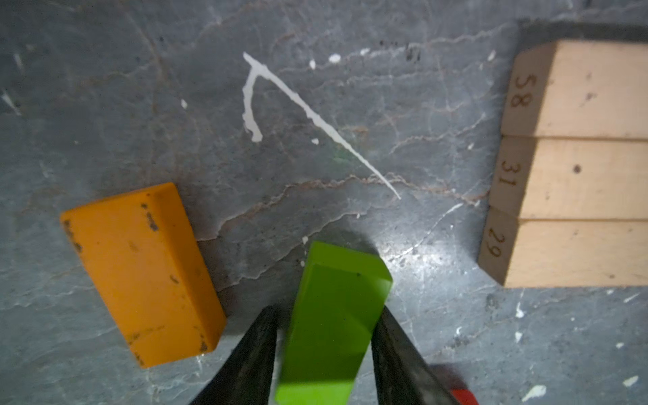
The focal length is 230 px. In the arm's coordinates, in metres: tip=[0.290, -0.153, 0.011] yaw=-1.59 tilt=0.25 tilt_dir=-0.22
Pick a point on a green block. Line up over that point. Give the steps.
Green block: at (346, 280)
Where the gripper would land: (321, 322)
Gap right in the picture ≈ 0.006 m
Gap up in the picture ≈ 0.027 m
Picture right, in the arm's axes = (cos(yaw), sin(yaw)) = (cos(-1.59), sin(-1.59)) = (-0.019, -1.000)
Picture up, in the arm's axes = (-sin(yaw), cos(yaw)) = (1.000, -0.019)
Move = gap right × picture right + gap up × picture up = 0.006 × (-0.019, -1.000) + 0.027 × (1.000, -0.019) = (0.027, -0.007) m
Goal = tip + move = (0.290, -0.153) + (0.027, -0.007) = (0.317, -0.160) m
Length of the move = √(0.027² + (-0.007)²) = 0.028 m
Lined up before moving (within 0.02 m)? 0.028 ≥ 0.02, so no
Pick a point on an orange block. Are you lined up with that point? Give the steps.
Orange block: at (139, 273)
Where the gripper would land: (321, 322)
Gap right in the picture ≈ -0.060 m
Gap up in the picture ≈ 0.031 m
Picture right, in the arm's axes = (cos(yaw), sin(yaw)) = (cos(-1.59), sin(-1.59)) = (-0.019, -1.000)
Picture up, in the arm's axes = (-sin(yaw), cos(yaw)) = (1.000, -0.019)
Move = gap right × picture right + gap up × picture up = -0.060 × (-0.019, -1.000) + 0.031 × (1.000, -0.019) = (0.032, 0.059) m
Goal = tip + move = (0.290, -0.153) + (0.032, 0.059) = (0.322, -0.094) m
Length of the move = √(0.032² + 0.059²) = 0.067 m
Lined up (within 0.02 m)? 0.067 ≥ 0.02, so no
